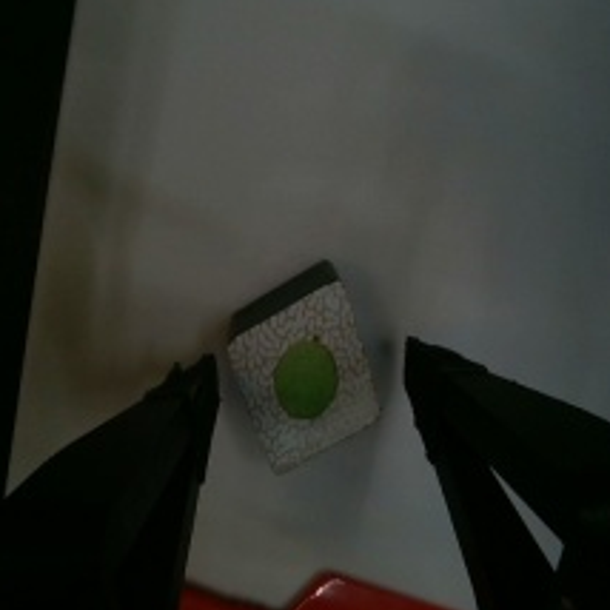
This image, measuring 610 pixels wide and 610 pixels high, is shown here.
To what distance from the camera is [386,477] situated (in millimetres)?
150

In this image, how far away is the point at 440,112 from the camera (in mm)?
126

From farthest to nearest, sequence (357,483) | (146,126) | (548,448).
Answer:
(357,483) > (146,126) > (548,448)

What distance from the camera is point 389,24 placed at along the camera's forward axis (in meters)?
0.120

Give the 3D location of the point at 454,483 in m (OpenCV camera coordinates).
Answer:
(0.039, 0.035, 0.116)

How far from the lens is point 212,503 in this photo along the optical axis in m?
0.145

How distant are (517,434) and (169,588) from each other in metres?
0.080

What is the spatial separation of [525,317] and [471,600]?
83 millimetres

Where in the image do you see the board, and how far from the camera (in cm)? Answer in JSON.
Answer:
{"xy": [295, 155], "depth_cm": 12.4}

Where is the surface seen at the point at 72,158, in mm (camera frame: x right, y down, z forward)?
(-63, -30, 118)

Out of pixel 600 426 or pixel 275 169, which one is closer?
pixel 600 426

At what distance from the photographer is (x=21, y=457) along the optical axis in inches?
5.32

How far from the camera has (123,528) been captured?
7.5 cm

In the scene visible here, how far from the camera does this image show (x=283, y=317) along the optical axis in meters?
0.122

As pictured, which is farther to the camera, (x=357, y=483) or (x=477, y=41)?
(x=357, y=483)

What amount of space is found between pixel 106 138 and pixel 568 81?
0.129m

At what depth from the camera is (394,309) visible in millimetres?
137
